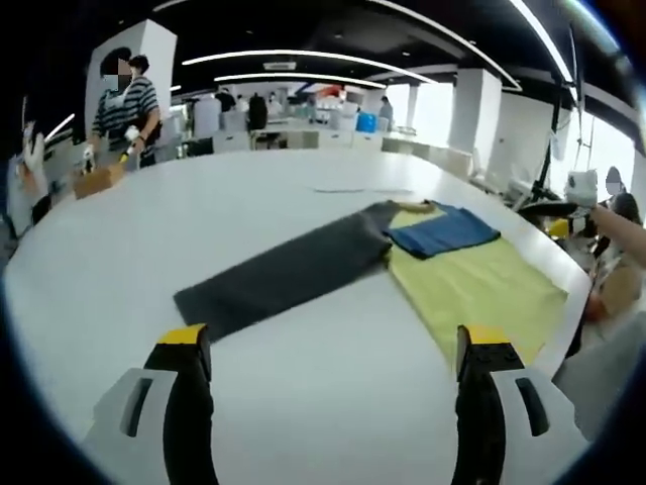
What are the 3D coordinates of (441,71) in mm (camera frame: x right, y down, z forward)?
(2516, -3858, 3297)

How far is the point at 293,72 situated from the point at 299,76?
0.223 metres

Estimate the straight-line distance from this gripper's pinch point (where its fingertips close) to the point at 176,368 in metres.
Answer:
0.091

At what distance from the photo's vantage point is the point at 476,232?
1.270 ft

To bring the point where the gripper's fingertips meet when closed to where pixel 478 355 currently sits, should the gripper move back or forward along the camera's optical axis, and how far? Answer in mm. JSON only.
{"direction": "back", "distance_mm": 61}

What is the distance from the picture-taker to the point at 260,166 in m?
0.684

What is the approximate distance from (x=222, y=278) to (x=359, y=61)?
219.74 inches

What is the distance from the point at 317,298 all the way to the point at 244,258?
12.1 cm

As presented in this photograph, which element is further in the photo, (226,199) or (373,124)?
(373,124)

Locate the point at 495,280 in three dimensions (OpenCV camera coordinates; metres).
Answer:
(0.272, 0.069, 0.277)

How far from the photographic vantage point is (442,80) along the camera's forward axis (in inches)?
144.29

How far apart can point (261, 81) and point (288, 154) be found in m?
5.818

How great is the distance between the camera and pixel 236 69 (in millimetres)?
3896

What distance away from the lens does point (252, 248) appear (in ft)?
0.995

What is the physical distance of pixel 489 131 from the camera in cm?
292.9

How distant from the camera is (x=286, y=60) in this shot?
3.989 metres

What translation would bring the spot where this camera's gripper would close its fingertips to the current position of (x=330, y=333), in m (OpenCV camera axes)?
(0.001, 0.047, 0.081)

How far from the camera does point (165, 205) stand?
40.0 cm

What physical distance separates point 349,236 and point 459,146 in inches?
171.56

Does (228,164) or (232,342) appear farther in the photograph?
(228,164)

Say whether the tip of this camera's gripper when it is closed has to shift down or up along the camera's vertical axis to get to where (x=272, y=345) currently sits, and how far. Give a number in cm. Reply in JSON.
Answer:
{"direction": "down", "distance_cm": 5.3}

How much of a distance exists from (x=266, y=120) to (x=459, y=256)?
238.6cm

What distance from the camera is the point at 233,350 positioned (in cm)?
17.3

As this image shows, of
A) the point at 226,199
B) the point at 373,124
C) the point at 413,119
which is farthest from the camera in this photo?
the point at 413,119

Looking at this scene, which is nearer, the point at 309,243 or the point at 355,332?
the point at 355,332

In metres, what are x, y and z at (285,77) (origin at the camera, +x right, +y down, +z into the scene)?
(-1.338, -4.586, 4.703)

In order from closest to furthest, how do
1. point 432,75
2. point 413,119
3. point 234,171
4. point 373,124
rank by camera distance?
point 234,171
point 373,124
point 432,75
point 413,119
